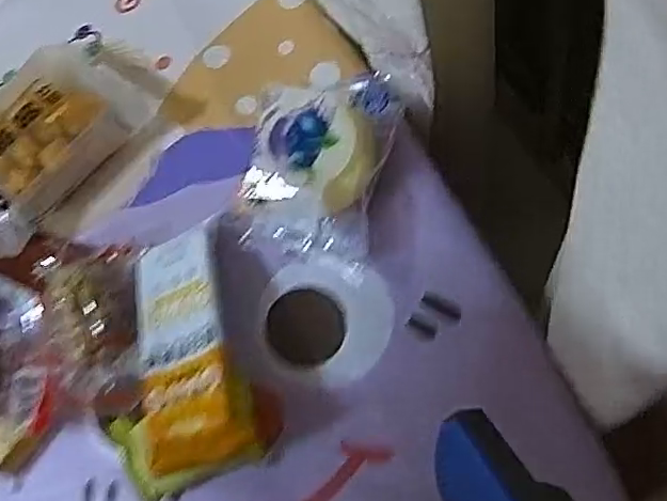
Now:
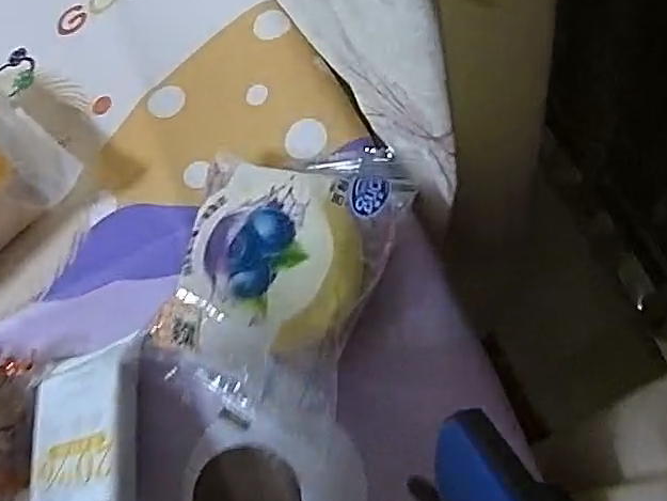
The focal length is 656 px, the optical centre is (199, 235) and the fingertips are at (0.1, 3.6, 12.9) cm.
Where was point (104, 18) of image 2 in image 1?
out of view
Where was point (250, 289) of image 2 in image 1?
[302, 162]
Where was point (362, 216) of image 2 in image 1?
[372, 115]
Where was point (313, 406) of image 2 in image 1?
[349, 251]
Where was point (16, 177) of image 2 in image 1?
[109, 111]
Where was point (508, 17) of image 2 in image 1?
out of view
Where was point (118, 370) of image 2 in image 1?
[206, 237]
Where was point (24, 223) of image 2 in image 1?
[111, 150]
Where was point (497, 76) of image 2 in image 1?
[454, 13]
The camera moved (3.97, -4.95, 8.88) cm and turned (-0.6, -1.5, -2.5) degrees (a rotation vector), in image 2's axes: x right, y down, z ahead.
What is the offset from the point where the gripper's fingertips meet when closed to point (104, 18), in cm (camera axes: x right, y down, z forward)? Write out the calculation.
In image 1: out of view, so can't triangulate
Depth by eye ≈ 33.2 cm
Right of the camera ≈ -5.1 cm
Down from the camera ≈ -11.5 cm
Offset = (right, down, depth) − fingertips = (-5.1, -11.5, 33.2) − (0.1, 3.6, 12.9) = (-5.2, -15.1, 20.3) cm
Between the fingers? no
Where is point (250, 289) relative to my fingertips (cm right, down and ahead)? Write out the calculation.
In image 1: (302, 162)
Lens distortion: small
Corrected for the turn = (302, 162) rotated by (0.6, 1.5, 2.5) degrees = (323, 160)
Shift in y = 160 − 289 = -129 px
Pixels from centre = 160 − 235 = -75 px
Depth = (focal length × move down − pixels from centre × move ahead) / shift = (656 × (-4.95) − (-75) × 8.88) / (-129) = (-3247.2 − (-666)) / (-129) = -2581.2 / (-129) = 20.0 cm
Right of the camera = (x − centre x) × depth / focal length = (250 − 199) × 20.0 / 656 = 1.6 cm
Down from the camera = (y − centre y) × depth / focal length = (289 − 235) × 20.0 / 656 = 1.6 cm
Offset = (right, down, depth) − fingertips = (1.6, 1.6, 20.0) − (0.1, 3.6, 12.9) = (1.5, -2.0, 7.1) cm
Between the fingers? no
